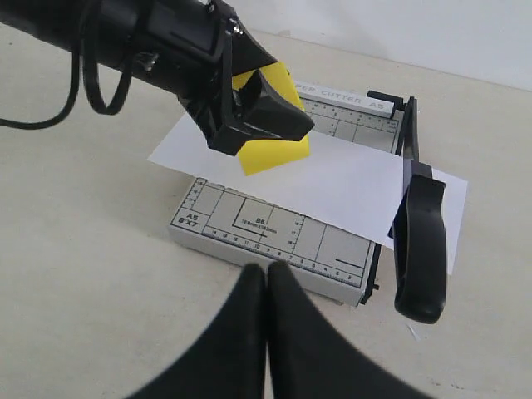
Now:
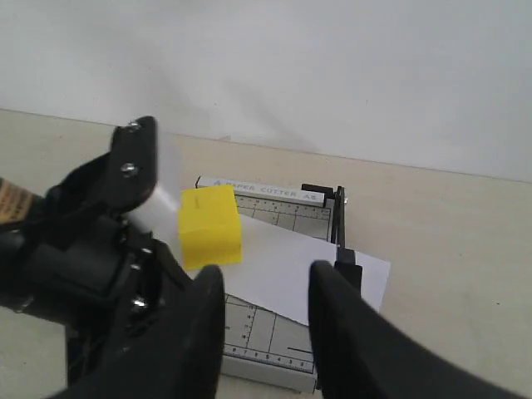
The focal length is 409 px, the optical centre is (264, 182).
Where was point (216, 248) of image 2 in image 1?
[269, 149]
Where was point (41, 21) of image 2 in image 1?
out of view
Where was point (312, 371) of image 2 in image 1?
[360, 286]
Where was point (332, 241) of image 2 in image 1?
[398, 156]
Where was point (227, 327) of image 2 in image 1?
[274, 231]
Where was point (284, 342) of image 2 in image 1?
[333, 254]
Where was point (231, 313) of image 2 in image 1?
[279, 218]
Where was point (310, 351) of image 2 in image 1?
[360, 265]
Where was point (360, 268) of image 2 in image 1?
[442, 184]
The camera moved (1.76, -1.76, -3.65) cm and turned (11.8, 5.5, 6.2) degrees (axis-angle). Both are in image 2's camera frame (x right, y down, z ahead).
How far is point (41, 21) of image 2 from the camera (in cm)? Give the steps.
Same point in image 1: out of view, so can't triangulate
Depth by eye ~ 61.1 cm
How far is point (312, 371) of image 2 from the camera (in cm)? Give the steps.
Same point in image 1: (360, 286)
Lens distortion: small
Without the rotation = (360, 286) rotated by (-11.8, -5.5, -6.2) degrees = (341, 369)
Disparity in x = 341 - 312 = 29 px
Pixels from centre = 341 - 264 = 77 px
Depth = (focal length * move right - pixels from centre * move ahead) / disparity = (409 * 1.76 - 77 * (-3.65)) / 29 = (719.84 - (-281.05)) / 29 = 1000.89 / 29 = 34.5 cm
